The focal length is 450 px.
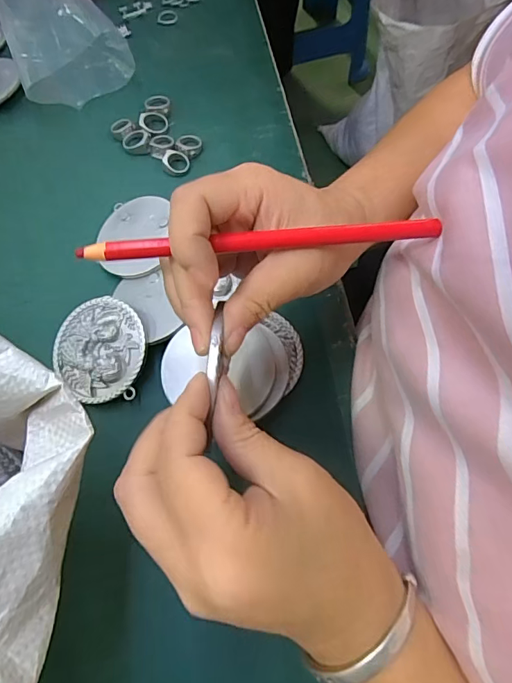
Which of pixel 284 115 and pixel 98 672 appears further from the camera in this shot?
pixel 284 115

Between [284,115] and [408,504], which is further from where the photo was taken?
[284,115]

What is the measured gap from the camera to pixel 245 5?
460 mm

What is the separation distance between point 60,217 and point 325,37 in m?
1.188

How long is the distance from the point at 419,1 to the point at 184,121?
867 mm

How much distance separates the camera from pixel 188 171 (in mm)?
393

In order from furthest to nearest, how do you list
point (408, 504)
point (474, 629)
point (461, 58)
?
1. point (461, 58)
2. point (408, 504)
3. point (474, 629)

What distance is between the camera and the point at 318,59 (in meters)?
1.252

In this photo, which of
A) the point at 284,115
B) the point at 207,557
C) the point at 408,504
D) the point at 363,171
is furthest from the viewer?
the point at 284,115

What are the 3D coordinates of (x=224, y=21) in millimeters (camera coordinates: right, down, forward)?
(-36, -354, 452)

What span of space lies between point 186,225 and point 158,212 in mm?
194

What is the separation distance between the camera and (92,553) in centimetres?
30.3

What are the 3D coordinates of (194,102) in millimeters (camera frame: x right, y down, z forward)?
(-64, -247, 430)

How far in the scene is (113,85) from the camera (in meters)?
0.421

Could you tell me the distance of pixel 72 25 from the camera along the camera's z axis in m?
0.348

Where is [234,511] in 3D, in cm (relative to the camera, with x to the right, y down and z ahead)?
(-0.8, 5.6, 16.4)

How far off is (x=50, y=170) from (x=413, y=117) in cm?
31.4

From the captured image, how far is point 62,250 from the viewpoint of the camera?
0.376 m

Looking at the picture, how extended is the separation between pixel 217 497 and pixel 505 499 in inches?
4.10

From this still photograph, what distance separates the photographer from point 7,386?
7.00 inches

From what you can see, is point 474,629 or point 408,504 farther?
point 408,504

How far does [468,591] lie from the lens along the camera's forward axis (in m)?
0.183

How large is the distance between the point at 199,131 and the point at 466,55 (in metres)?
0.719
